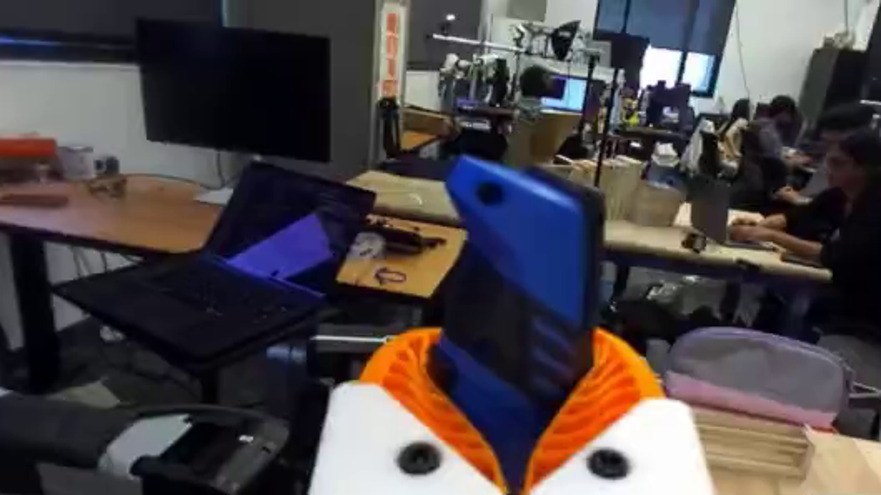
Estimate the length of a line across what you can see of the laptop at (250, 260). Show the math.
Physical size ≈ 41.5 cm
Edges: (130, 336), (364, 190)
Apparent size = √((364 - 130)² + (336 - 190)²) = 276 px
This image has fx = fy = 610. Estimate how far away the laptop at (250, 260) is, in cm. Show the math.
Distance = focal length × physical size / apparent size = 610 × 41.5 / 276 = 91.7 cm
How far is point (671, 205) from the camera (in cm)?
229.2
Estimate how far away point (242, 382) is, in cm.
183.8
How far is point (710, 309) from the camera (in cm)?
270.7
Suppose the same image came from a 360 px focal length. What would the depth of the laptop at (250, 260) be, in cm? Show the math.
Distance = focal length × physical size / apparent size = 360 × 41.5 / 276 = 54.1 cm
